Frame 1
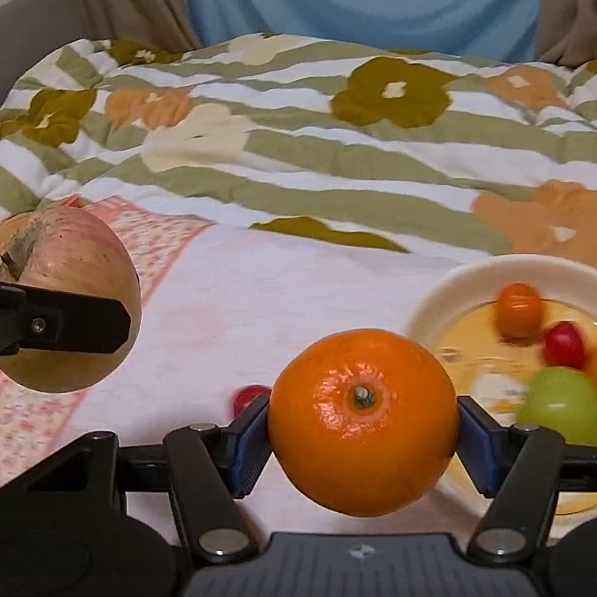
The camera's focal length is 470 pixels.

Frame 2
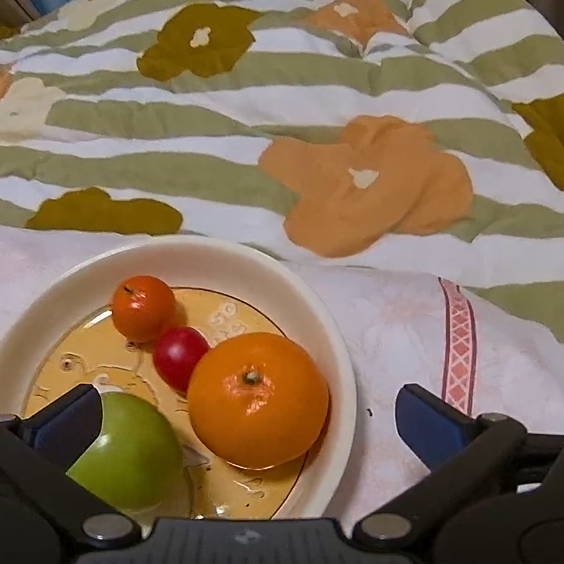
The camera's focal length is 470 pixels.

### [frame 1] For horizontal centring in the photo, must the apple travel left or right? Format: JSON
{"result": "left"}

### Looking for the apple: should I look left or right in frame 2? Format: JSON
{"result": "left"}

